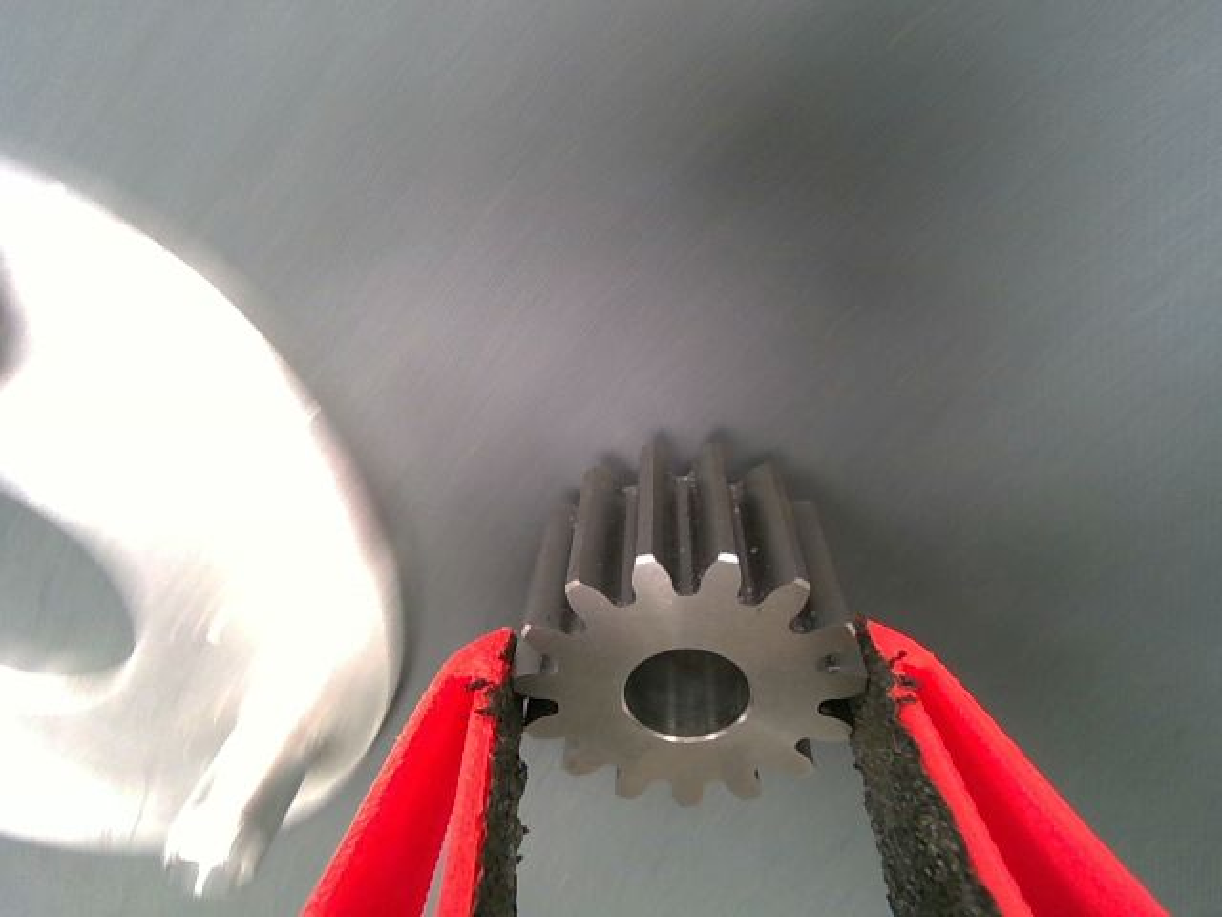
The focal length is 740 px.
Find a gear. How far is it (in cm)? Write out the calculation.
Location: (711, 686)
Edges: (517, 669), (835, 586)
Apparent span = sqrt((835 - 517)^2 + (669 - 586)^2) = 329 px
Real span ≈ 3.9 cm
Distance from the camera = focal length * real span / apparent span = 740 * 3.9 / 329 = 8.8 cm
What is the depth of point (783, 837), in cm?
14.9
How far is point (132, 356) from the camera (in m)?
0.098
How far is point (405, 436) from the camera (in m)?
0.108
